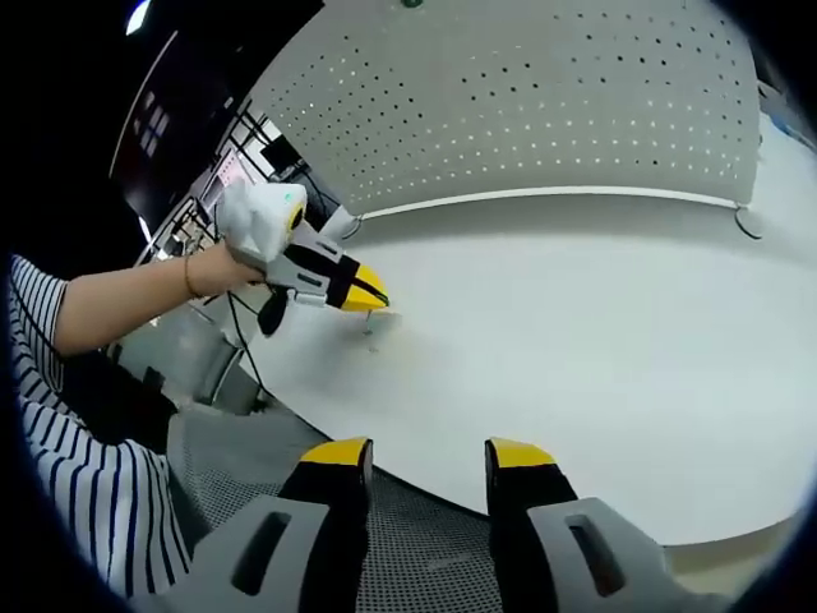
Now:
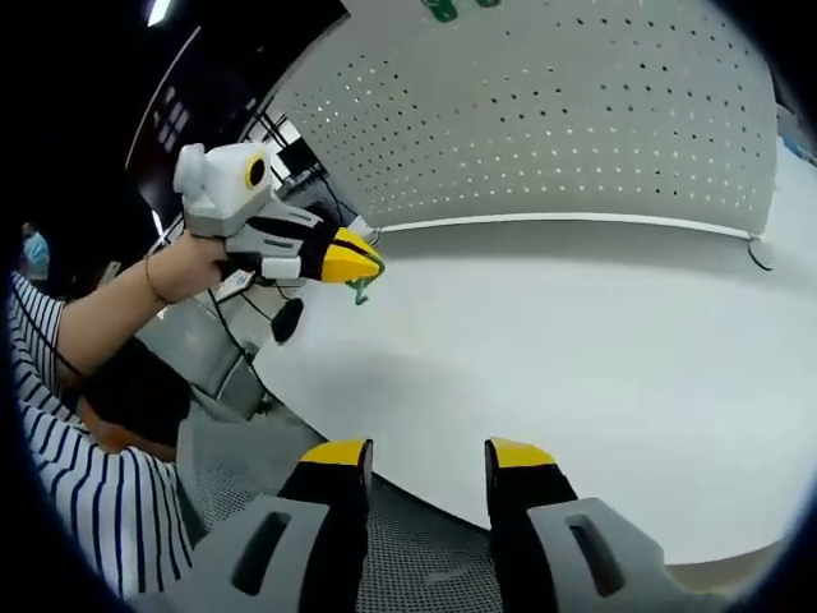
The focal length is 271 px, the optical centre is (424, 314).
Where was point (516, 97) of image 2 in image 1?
[486, 76]
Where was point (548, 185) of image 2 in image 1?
[524, 161]
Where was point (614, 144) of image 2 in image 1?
[589, 117]
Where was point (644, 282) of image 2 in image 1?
[626, 252]
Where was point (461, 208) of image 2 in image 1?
[440, 190]
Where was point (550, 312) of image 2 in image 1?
[531, 285]
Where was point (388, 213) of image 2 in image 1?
[368, 200]
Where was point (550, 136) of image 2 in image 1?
[523, 111]
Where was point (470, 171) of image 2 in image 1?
[445, 152]
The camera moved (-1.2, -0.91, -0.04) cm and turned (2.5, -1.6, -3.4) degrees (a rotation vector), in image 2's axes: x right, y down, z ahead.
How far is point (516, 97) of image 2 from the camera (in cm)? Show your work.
In image 1: (486, 76)
Lens distortion: too large to triangulate
Depth by eye ≈ 21.5 cm
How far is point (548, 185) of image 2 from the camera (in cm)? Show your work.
In image 1: (524, 161)
Lens distortion: too large to triangulate
Depth by eye ≈ 29.6 cm
